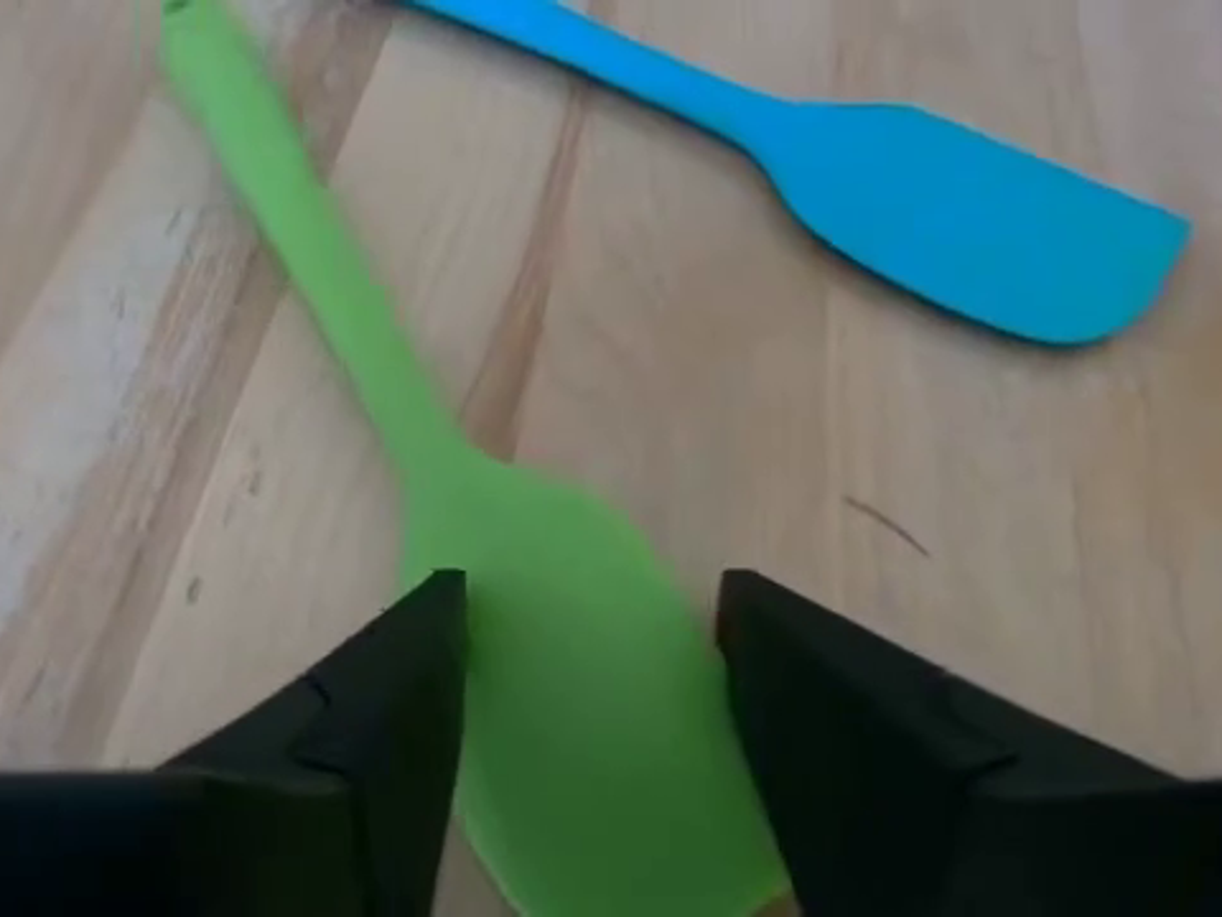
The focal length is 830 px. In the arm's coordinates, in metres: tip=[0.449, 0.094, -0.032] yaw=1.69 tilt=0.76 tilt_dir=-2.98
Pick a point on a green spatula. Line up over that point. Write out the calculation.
Green spatula: at (612, 806)
Spot straight below the gripper: (589, 603)
Gap right in the picture: about 0.002 m
Gap up in the picture: about -0.024 m
Picture right, in the arm's axes = (cos(yaw), sin(yaw)) = (cos(1.69), sin(1.69)) = (-0.119, 0.993)
Picture up, in the arm's axes = (-sin(yaw), cos(yaw)) = (-0.993, -0.119)
Move = gap right * picture right + gap up * picture up = 0.002 * (-0.119, 0.993) + (-0.024) * (-0.993, -0.119) = (0.024, 0.005) m
Target = tip + move = (0.449, 0.094) + (0.024, 0.005) = (0.473, 0.099) m
Length of the move = sqrt(0.024^2 + 0.005^2) = 0.025 m
Already lined up (within 0.02 m)? 0.025 >= 0.02, so no
